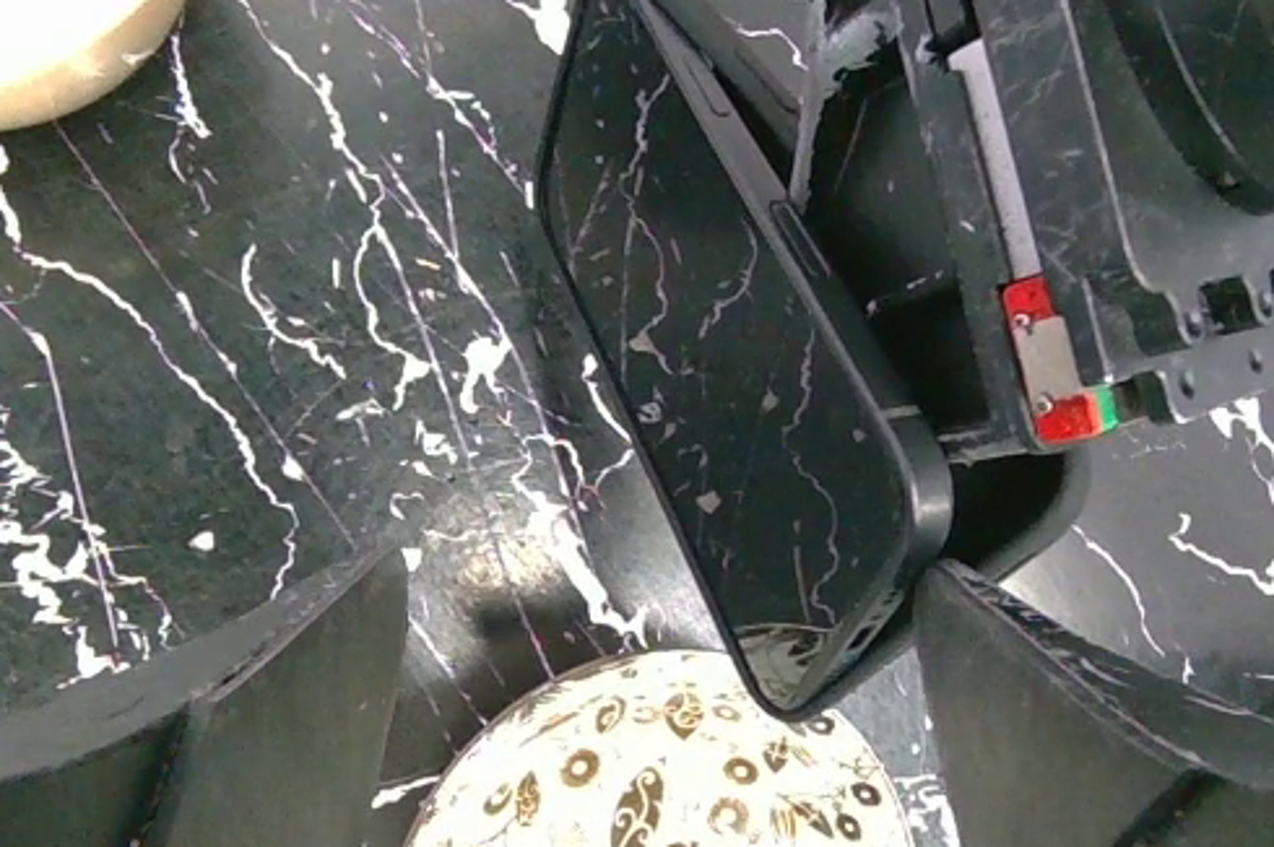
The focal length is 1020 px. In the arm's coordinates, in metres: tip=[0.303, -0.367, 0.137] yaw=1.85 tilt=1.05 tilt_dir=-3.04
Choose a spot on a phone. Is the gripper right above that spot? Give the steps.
Phone: at (789, 450)
Going straight down, the gripper lands at: (535, 596)
Error right in the image: about 0.021 m
Error up in the image: about 0.021 m
Image right, in the arm's axes = (cos(yaw), sin(yaw)) = (cos(1.85), sin(1.85)) = (-0.276, 0.961)
Image up, in the arm's axes = (-sin(yaw), cos(yaw)) = (-0.961, -0.276)
Move = error right * image right + error up * image up = 0.021 * (-0.276, 0.961) + 0.021 * (-0.961, -0.276) = (-0.026, 0.014) m
Target = tip + move = (0.303, -0.367) + (-0.026, 0.014) = (0.277, -0.353) m
Length of the move = sqrt((-0.026)^2 + 0.014^2) = 0.030 m
Lined up (within 0.02 m)? 0.030 >= 0.02, so no
